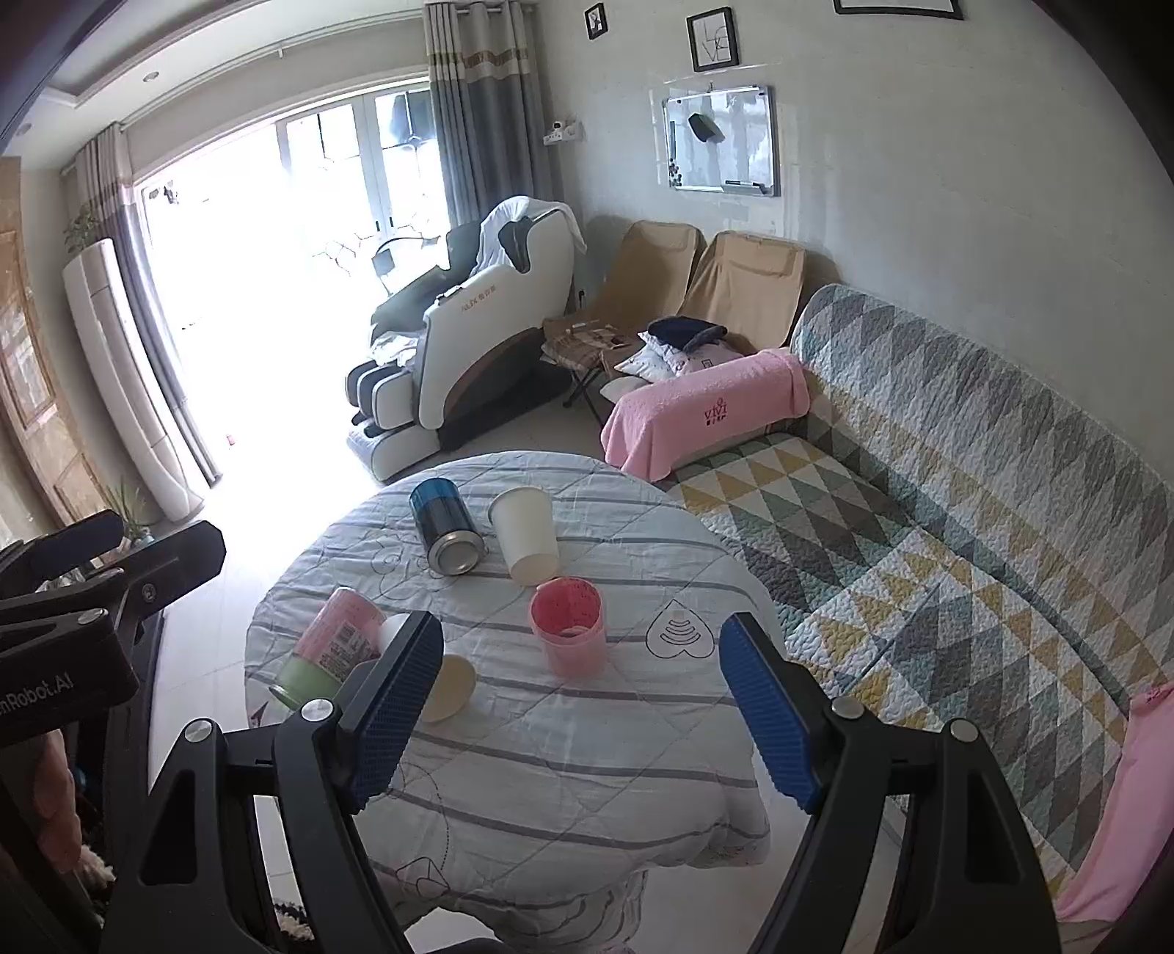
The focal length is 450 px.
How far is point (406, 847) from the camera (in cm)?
26.2
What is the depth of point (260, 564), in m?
1.61
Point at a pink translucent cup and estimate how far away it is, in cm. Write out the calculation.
Location: (564, 607)
Endpoints: (564, 577), (571, 678)
Apparent span = sqrt((571 - 564)^2 + (678 - 577)^2) = 101 px
Actual span: about 9.0 cm
Distance = focal length * actual span / apparent span = 450 * 9.0 / 101 = 40.1 cm
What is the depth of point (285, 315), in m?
2.25
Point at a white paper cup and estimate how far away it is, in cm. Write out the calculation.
Location: (523, 511)
Endpoints: (501, 546), (553, 526)
Apparent span = sqrt((553 - 501)^2 + (546 - 526)^2) = 56 px
Actual span: about 5.8 cm
Distance = focal length * actual span / apparent span = 450 * 5.8 / 56 = 46.6 cm
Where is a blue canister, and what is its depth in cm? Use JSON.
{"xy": [450, 538], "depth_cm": 46.2}
